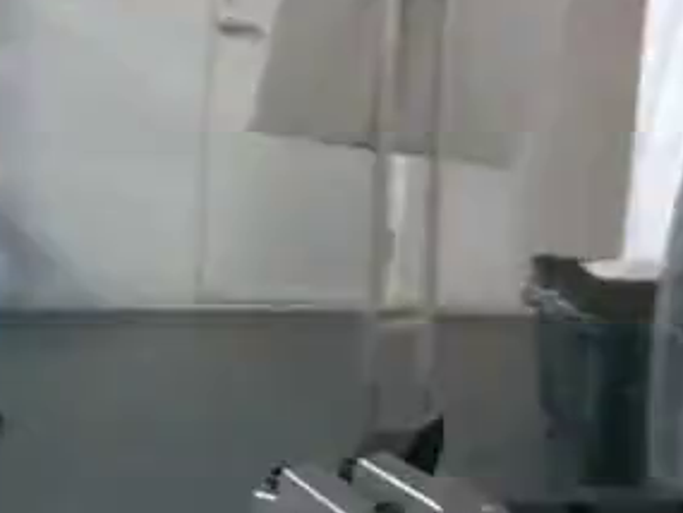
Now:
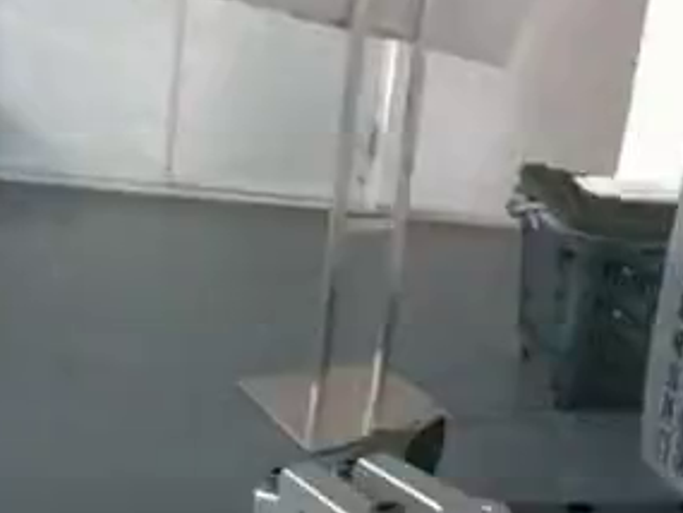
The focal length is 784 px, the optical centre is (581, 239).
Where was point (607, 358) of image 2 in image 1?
[630, 431]
